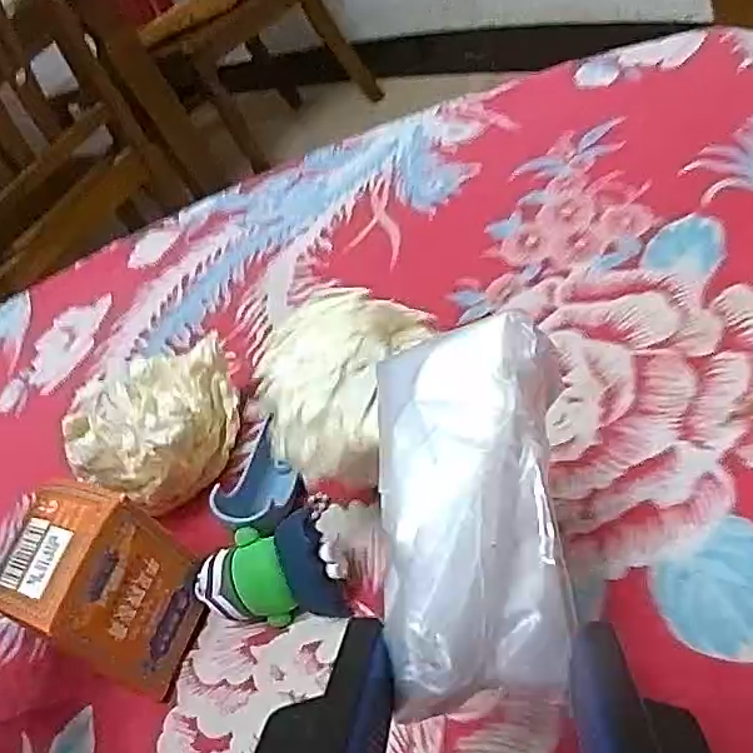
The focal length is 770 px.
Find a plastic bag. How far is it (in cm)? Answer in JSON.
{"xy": [478, 591], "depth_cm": 12.0}
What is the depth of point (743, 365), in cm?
21.1
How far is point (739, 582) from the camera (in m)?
0.172
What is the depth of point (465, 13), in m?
1.580
